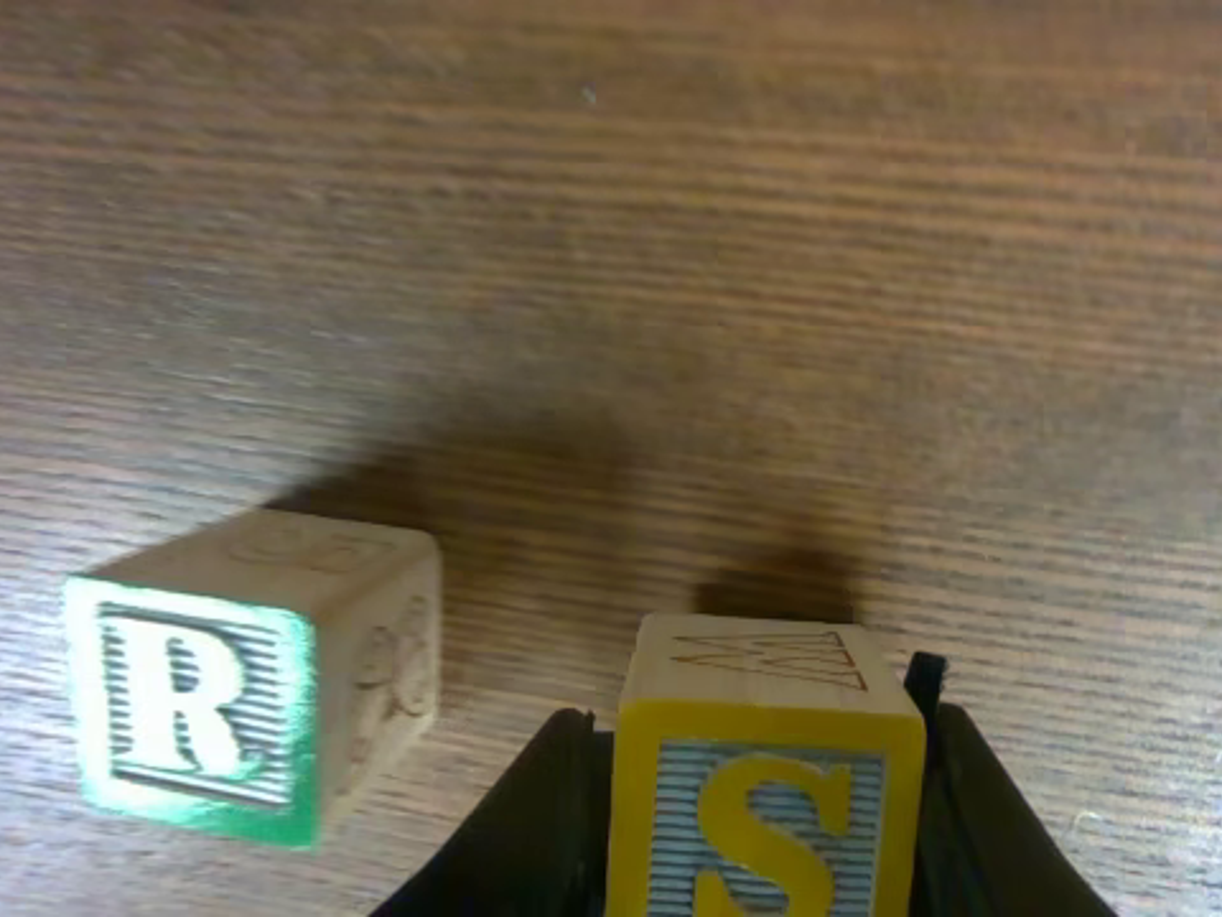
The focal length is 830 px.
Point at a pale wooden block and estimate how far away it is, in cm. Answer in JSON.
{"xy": [255, 632], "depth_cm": 9.0}
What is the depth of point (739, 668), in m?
0.08
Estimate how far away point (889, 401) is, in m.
0.10
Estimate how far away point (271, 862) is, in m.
0.13
